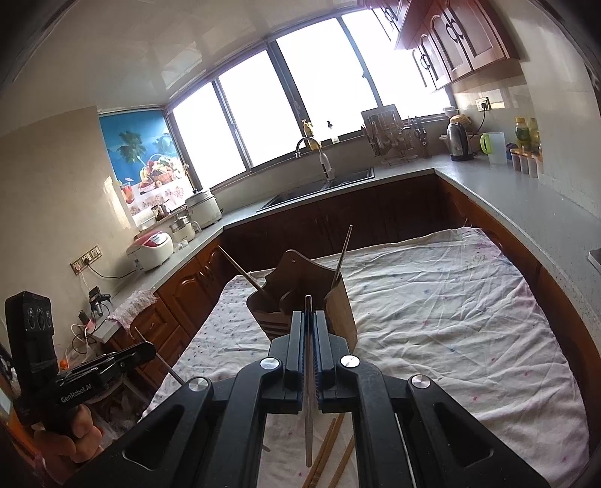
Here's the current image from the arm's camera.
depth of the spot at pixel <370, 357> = 34.2 centimeters
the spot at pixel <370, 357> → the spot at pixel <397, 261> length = 27.6 centimeters
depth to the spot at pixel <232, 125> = 188.8 centimeters
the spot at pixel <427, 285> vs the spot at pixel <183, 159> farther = the spot at pixel <183, 159>
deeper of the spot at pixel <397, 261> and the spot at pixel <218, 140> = the spot at pixel <218, 140>
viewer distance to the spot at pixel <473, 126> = 109.4 centimeters
